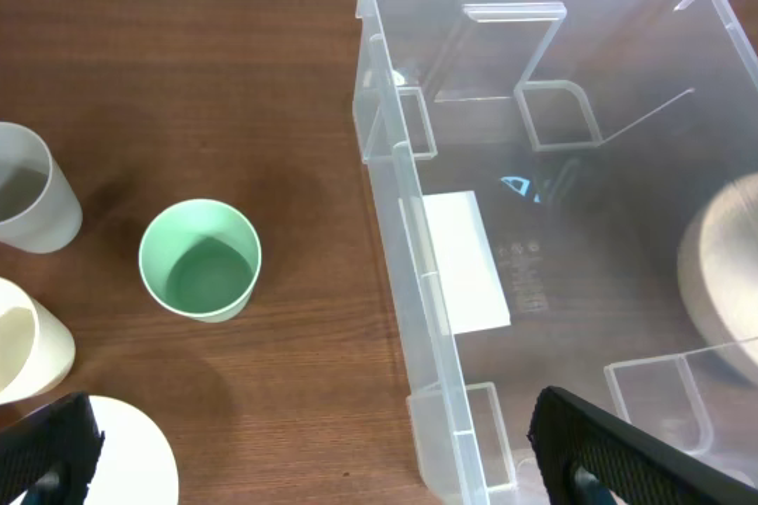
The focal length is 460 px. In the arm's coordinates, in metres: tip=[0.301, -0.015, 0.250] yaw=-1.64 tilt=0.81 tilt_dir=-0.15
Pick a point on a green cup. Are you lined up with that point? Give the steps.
Green cup: at (198, 253)
Spot straight below the gripper: (285, 420)
Error right in the image ≈ -0.074 m
Error up in the image ≈ 0.123 m
Image right, in the arm's axes = (cos(yaw), sin(yaw)) = (cos(-1.64), sin(-1.64)) = (-0.069, -0.998)
Image up, in the arm's axes = (-sin(yaw), cos(yaw)) = (0.998, -0.069)
Move = error right × image right + error up × image up = -0.074 × (-0.069, -0.998) + 0.123 × (0.998, -0.069) = (0.128, 0.065) m
Target = tip + move = (0.301, -0.015) + (0.128, 0.065) = (0.429, 0.050) m
Distance to move = √(0.128² + 0.065²) = 0.144 m
Lined up (within 0.02 m)? 0.144 ≥ 0.02, so no
